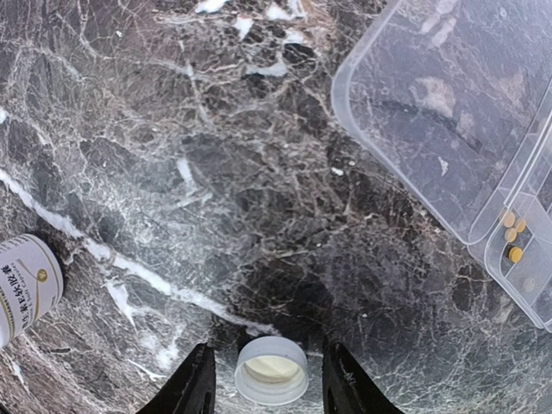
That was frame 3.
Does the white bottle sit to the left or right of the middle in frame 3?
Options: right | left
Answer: left
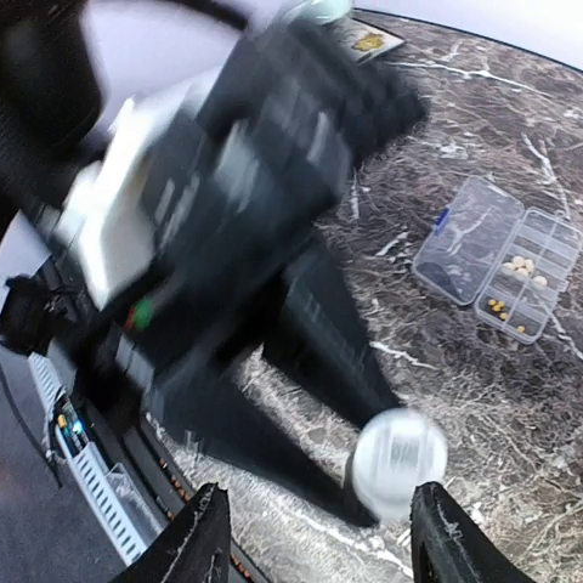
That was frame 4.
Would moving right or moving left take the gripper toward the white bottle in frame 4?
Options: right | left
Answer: right
